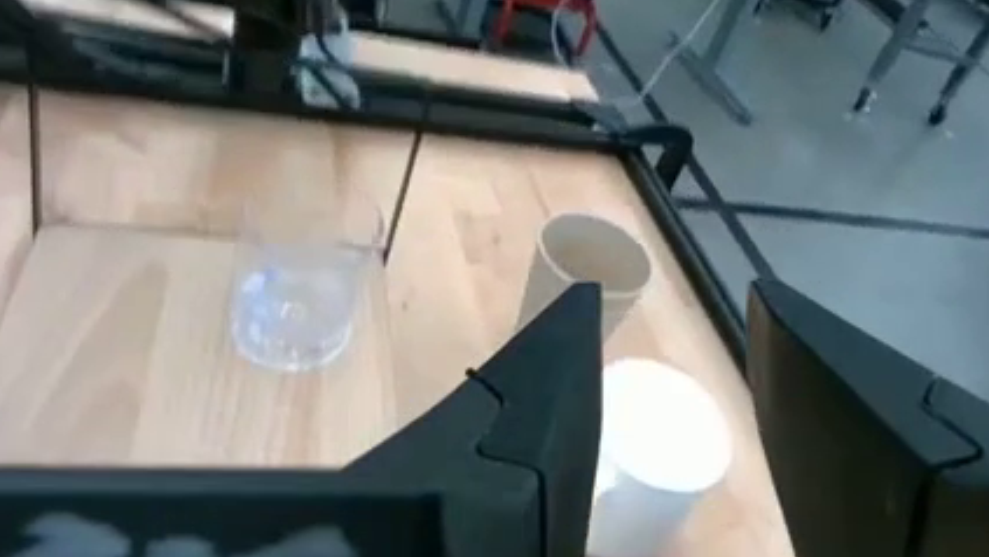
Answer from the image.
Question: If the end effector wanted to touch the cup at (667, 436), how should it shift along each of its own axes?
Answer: right 1.0 in, then down 8.4 in, then forward 9.3 in

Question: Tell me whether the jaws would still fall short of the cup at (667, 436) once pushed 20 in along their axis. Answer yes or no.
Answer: no

